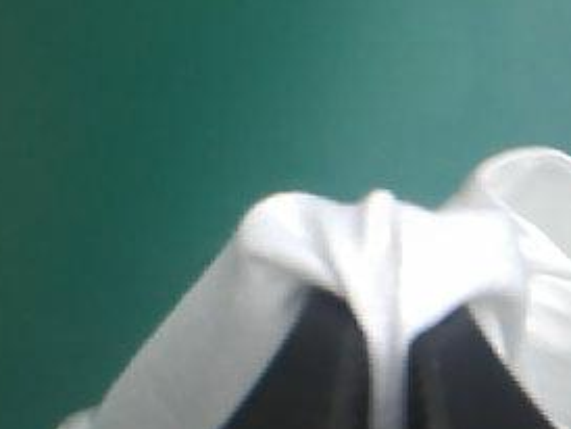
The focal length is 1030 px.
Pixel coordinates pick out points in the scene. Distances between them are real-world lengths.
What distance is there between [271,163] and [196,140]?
41 millimetres

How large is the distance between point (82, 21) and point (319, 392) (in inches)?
20.11

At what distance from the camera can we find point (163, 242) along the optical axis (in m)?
0.506

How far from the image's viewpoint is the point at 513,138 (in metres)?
0.537

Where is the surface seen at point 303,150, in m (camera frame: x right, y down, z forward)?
(0.009, -0.033, 0.532)

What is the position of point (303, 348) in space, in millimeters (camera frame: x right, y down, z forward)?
(2, 13, 101)

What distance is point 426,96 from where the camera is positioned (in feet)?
1.806

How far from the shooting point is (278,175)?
0.524m

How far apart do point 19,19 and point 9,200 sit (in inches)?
4.55

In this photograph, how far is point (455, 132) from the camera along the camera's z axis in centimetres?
53.9

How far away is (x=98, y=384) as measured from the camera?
0.473 meters

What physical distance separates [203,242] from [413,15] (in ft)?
0.606

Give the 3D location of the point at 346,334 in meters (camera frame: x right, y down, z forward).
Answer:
(0.006, 0.012, 0.103)

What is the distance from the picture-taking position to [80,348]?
48.1 centimetres

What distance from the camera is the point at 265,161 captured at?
52.9cm

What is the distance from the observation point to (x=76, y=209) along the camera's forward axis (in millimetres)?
515
